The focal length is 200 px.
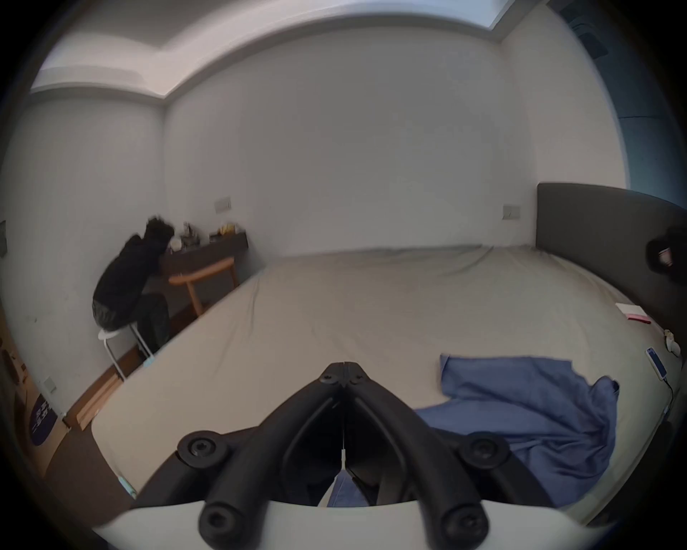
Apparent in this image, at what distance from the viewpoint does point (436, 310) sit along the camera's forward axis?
0.585 m

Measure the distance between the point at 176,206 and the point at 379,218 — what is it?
1851 mm

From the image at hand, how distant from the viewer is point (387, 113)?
1.020 m

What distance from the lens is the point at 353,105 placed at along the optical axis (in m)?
1.024

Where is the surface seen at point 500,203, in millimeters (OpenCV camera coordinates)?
(1104, -511, 1095)

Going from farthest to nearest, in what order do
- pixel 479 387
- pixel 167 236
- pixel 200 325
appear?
1. pixel 167 236
2. pixel 200 325
3. pixel 479 387

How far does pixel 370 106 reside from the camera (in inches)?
39.96

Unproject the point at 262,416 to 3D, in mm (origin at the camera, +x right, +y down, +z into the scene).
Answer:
(-154, 265, 305)

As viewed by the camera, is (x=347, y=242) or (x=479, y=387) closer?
(x=479, y=387)

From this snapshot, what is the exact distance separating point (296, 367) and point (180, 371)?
347 mm

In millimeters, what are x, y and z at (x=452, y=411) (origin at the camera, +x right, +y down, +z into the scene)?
(189, 237, 269)

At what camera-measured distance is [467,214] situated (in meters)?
1.172

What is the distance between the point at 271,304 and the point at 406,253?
829mm

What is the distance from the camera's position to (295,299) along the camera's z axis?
0.768 metres

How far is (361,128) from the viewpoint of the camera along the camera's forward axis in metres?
1.080

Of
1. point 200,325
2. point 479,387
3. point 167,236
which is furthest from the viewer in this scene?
point 167,236

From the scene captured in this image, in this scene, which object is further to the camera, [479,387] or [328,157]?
[328,157]

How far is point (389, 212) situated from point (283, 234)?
2.463 ft

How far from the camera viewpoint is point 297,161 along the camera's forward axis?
1207 mm

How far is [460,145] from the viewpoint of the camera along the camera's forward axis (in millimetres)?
1019

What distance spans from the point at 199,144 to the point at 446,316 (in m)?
2.072

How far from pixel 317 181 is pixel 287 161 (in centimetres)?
26.4

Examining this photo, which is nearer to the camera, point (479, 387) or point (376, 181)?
point (479, 387)
